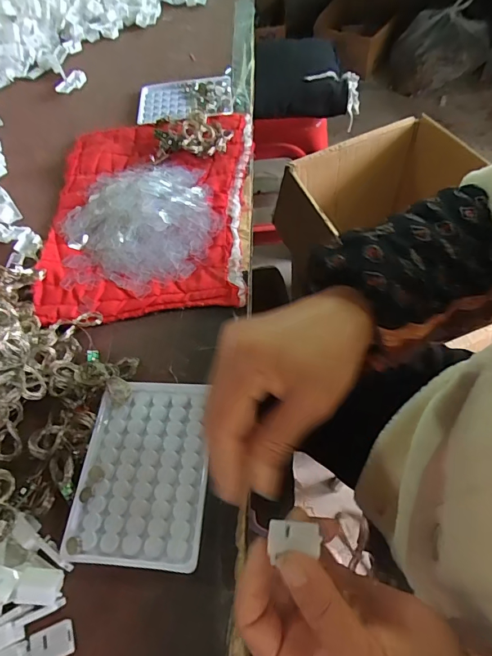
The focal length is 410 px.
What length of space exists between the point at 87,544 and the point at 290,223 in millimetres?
728

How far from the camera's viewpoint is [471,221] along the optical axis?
0.963ft

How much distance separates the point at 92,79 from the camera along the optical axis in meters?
0.663

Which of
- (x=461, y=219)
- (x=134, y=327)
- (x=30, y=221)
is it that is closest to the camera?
(x=461, y=219)

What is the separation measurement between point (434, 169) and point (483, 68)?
3.439 ft

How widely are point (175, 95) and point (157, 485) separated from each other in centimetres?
53.5

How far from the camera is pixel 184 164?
0.506 metres

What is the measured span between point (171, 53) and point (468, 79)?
153.3cm

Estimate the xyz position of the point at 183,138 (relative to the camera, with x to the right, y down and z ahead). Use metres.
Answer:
(-0.077, -0.232, 0.506)

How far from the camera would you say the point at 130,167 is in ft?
1.690

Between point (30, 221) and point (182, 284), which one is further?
point (30, 221)

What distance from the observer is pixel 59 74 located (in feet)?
2.157

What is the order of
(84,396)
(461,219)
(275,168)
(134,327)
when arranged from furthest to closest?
(275,168) > (134,327) > (84,396) > (461,219)

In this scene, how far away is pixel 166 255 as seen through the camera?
42.8 cm

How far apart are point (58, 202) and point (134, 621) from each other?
0.437m

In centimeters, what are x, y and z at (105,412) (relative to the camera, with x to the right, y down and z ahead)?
(-11.2, 6.7, 33.1)

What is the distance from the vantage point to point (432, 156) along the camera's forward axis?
0.965 m

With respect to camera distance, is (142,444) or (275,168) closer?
(142,444)

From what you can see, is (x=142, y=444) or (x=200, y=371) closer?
(x=142, y=444)

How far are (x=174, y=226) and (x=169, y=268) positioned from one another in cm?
5.3

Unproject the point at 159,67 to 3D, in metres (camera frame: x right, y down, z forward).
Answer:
(-0.138, -0.415, 0.658)

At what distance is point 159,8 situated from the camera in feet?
2.441

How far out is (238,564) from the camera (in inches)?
11.24
